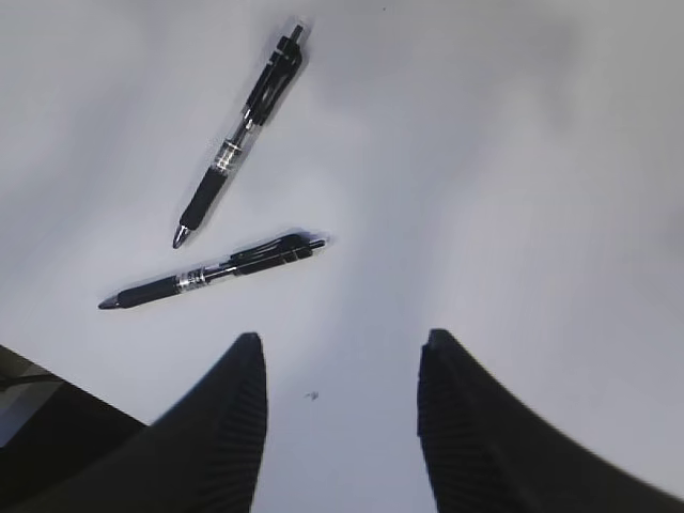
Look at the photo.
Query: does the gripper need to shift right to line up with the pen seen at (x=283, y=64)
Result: No
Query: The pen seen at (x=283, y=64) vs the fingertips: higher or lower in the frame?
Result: Higher
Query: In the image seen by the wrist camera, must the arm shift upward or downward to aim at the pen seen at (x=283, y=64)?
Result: up
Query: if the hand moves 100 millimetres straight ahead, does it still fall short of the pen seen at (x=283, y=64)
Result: Yes
